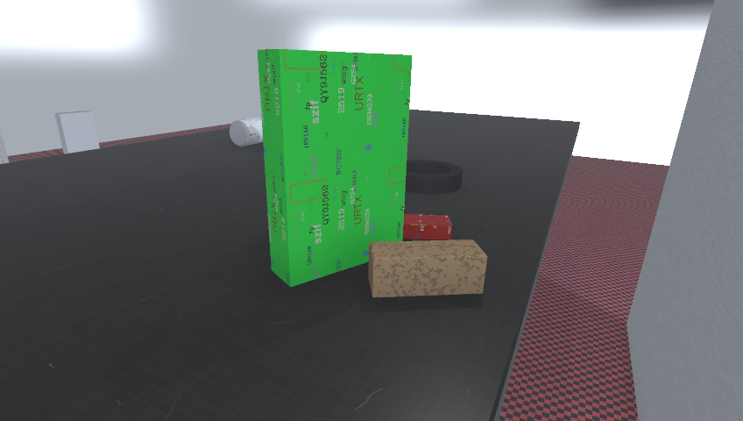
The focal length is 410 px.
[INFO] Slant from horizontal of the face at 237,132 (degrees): 90
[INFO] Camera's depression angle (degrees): 20
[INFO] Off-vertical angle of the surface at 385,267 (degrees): 0
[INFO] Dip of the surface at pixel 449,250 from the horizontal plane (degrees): 0
